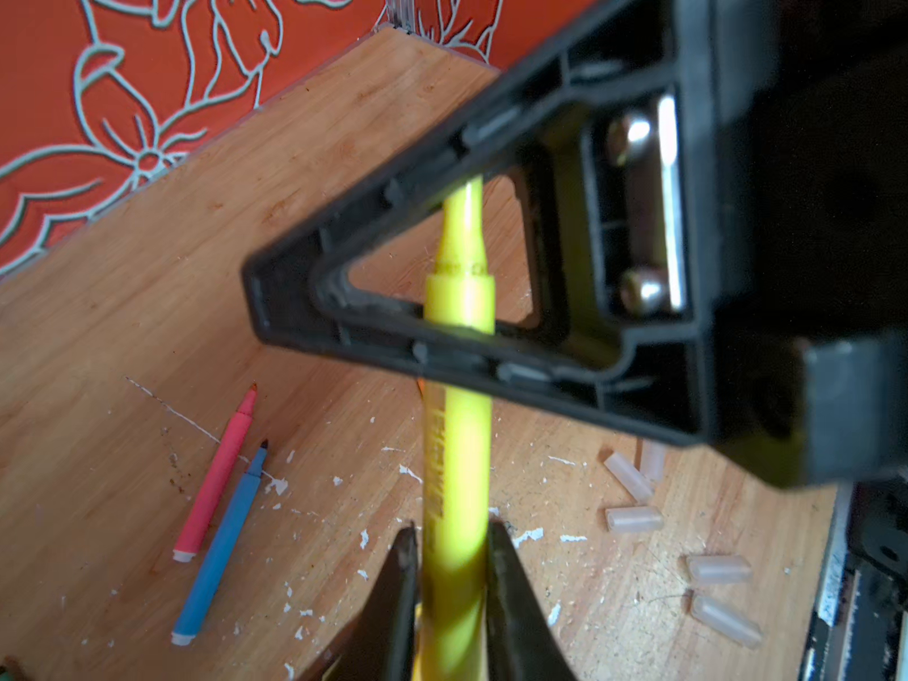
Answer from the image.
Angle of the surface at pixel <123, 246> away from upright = 90°
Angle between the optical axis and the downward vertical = 27°
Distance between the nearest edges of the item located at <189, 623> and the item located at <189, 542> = 1.0cm
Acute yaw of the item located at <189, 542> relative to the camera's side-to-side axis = 80°
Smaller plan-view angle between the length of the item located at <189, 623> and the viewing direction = 10°
